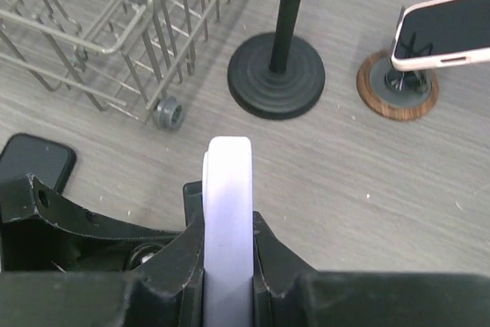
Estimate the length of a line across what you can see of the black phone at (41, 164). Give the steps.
True span ≈ 7.8 cm
Endpoints: (1, 154), (71, 172)
Span in pixels = √((71 - 1)² + (172 - 154)²) = 72 px
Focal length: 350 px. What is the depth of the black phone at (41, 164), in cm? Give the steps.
Depth = focal length × true span / span in pixels = 350 × 7.8 / 72 = 37.9 cm
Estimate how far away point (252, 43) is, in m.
0.396
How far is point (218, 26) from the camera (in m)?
0.423
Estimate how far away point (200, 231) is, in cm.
11.2
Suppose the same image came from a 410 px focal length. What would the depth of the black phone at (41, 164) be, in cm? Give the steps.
Depth = focal length × true span / span in pixels = 410 × 7.8 / 72 = 44.4 cm
